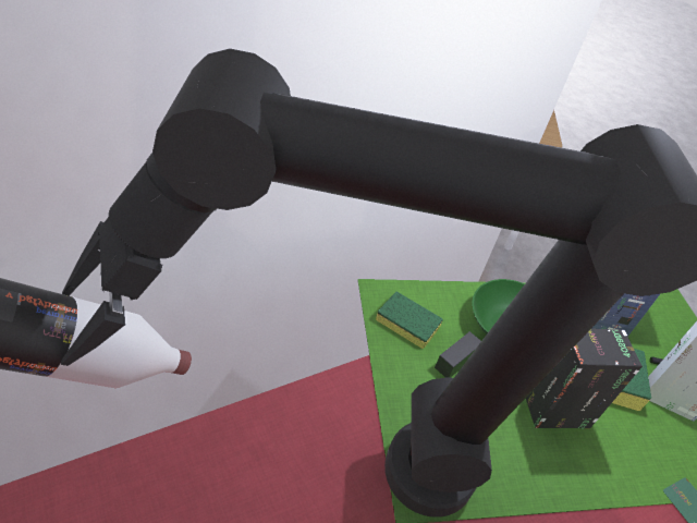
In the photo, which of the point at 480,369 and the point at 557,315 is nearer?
the point at 557,315

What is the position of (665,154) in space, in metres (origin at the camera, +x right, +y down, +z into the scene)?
(0.256, -0.086, 0.455)

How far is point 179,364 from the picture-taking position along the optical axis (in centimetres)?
73.1

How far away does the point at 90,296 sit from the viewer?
1031mm

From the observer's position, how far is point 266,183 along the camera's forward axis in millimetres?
499

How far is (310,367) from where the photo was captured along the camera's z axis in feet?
5.083

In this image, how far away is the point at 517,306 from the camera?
1.872 ft

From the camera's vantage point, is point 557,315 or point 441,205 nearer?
point 441,205

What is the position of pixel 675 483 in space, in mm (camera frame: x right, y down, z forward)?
(500, 339, 862)

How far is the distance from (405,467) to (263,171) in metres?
0.483

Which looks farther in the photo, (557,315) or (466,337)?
(466,337)

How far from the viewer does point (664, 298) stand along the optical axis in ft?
3.818

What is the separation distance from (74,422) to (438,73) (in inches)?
39.90

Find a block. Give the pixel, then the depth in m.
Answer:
[456, 355], 0.933 m

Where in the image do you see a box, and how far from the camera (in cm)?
[585,381], 81.1 cm

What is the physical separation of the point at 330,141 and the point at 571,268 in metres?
0.237

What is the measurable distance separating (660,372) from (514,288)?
0.280m

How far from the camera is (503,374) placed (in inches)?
23.62

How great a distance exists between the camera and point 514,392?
61.1 centimetres
